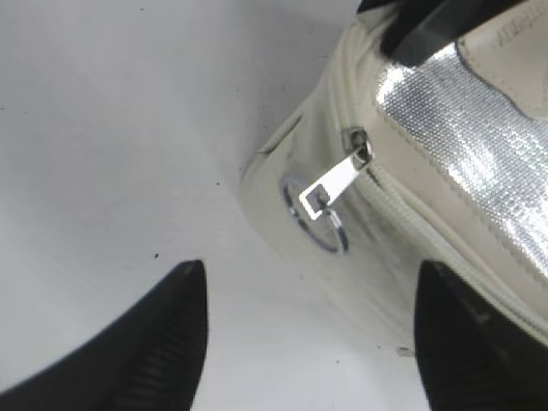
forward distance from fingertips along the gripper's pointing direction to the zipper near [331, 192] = 4.0 cm
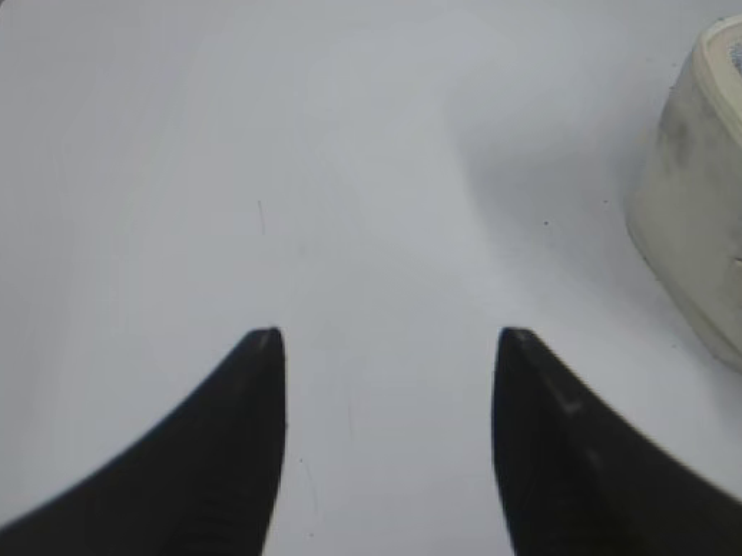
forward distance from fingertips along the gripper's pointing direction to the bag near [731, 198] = 22.6 cm
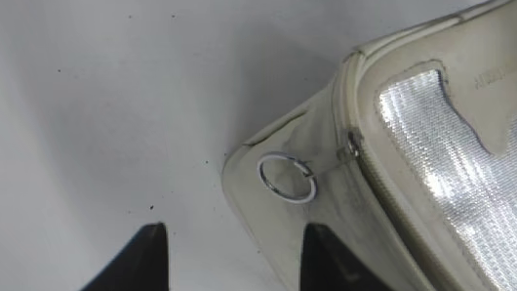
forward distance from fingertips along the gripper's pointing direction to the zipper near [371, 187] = 6.6 cm
